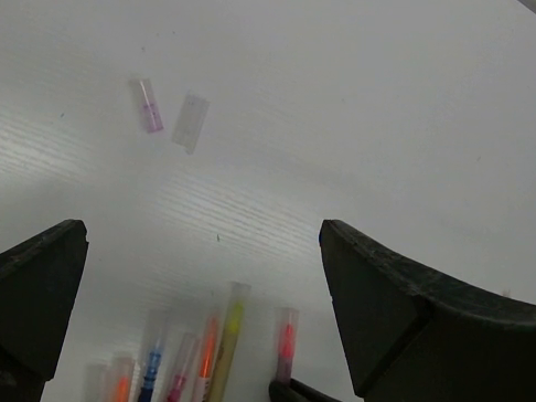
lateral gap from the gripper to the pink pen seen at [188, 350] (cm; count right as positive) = -1.8
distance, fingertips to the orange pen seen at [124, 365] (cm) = 21.0
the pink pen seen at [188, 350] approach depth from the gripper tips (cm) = 2.5
